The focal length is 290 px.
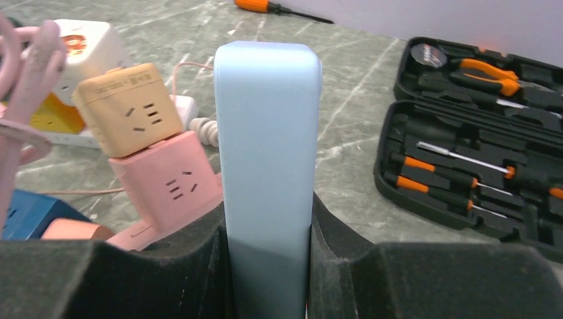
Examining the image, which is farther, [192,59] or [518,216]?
[192,59]

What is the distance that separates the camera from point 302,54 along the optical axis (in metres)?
0.074

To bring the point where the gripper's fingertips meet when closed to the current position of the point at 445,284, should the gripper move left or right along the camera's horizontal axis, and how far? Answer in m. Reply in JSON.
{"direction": "right", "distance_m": 0.023}

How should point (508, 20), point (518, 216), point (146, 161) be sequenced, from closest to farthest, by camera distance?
1. point (146, 161)
2. point (518, 216)
3. point (508, 20)

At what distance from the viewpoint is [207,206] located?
238mm

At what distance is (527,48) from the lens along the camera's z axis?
0.439m

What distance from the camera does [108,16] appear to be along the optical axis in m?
0.521

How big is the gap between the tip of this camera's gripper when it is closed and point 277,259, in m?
0.057

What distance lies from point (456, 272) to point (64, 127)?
1.311 ft

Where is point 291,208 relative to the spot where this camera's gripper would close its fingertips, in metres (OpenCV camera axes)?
(0.007, -0.004, -0.062)

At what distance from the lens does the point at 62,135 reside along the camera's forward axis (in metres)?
0.340

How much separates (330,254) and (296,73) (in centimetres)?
4.5

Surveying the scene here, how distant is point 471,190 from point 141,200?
1.068 feet

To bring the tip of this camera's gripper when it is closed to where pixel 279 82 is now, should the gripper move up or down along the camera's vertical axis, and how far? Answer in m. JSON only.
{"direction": "up", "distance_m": 0.038}

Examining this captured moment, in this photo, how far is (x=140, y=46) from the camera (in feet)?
1.558

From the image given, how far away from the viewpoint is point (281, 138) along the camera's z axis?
79 mm

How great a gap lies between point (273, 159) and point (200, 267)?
0.110ft

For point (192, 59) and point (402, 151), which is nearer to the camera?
point (402, 151)

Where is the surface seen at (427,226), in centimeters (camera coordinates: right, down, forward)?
(15.1, 7.4, 30.9)

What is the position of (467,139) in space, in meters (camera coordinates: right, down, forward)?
(0.230, -0.023, 0.363)

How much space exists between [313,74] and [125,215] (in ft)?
1.015

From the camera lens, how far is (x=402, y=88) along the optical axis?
1.248 ft

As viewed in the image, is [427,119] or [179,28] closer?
[427,119]

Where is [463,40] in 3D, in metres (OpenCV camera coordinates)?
(0.288, -0.190, 0.463)

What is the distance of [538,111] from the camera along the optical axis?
1.224ft

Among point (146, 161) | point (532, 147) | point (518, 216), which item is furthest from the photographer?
point (532, 147)

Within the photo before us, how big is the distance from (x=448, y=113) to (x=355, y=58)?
0.573ft
